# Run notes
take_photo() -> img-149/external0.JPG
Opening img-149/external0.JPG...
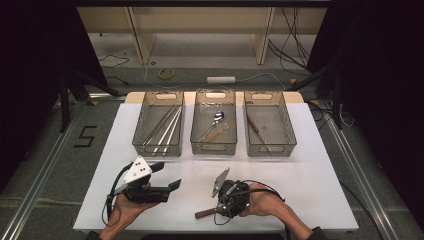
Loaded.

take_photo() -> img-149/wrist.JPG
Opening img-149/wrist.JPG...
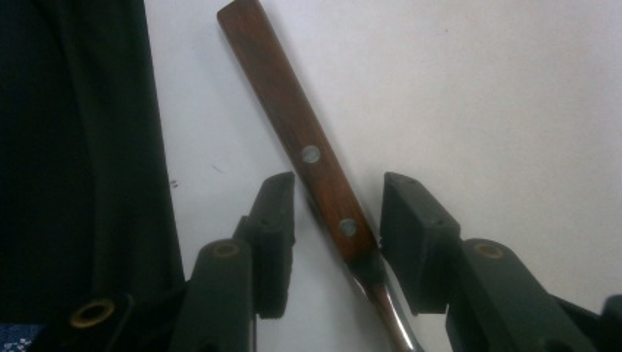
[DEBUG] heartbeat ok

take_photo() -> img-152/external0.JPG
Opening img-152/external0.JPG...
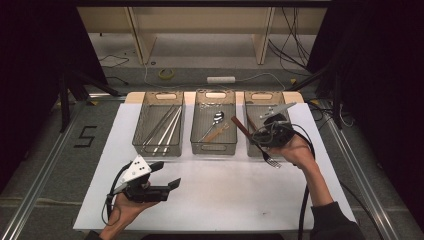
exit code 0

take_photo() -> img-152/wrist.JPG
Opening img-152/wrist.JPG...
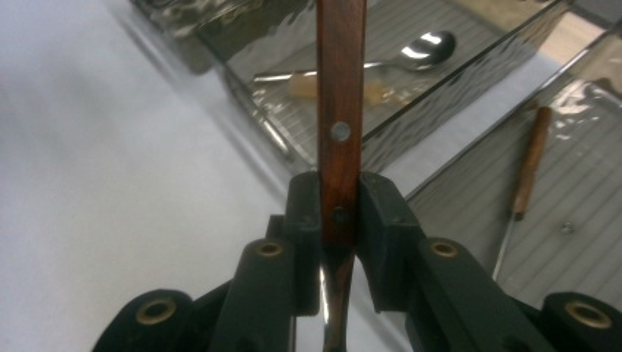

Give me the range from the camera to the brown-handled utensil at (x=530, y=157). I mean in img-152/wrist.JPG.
239 mm
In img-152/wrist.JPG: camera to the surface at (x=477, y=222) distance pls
232 mm
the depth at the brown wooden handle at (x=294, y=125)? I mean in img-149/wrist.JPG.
105 mm
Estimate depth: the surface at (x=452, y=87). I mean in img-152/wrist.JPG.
211 mm
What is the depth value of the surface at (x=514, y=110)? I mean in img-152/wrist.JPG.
268 mm
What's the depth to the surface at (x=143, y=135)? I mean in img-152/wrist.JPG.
287 mm
